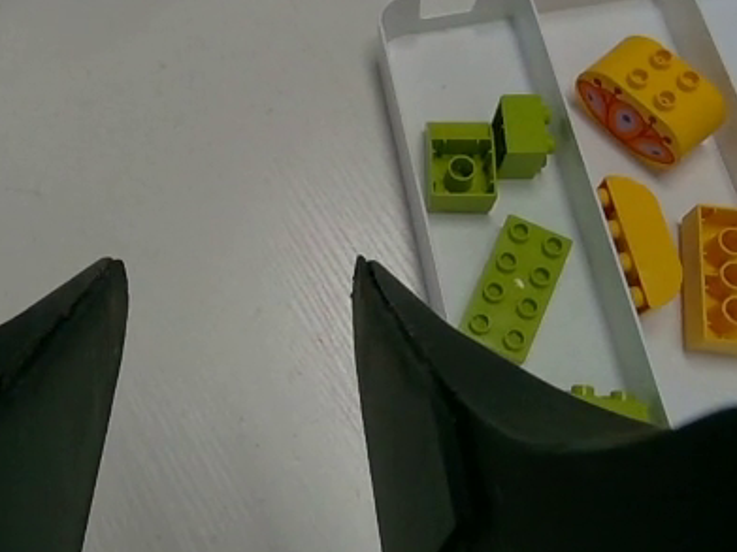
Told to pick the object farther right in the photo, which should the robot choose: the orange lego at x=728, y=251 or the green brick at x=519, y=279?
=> The orange lego
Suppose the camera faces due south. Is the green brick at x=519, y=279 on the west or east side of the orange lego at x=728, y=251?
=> East
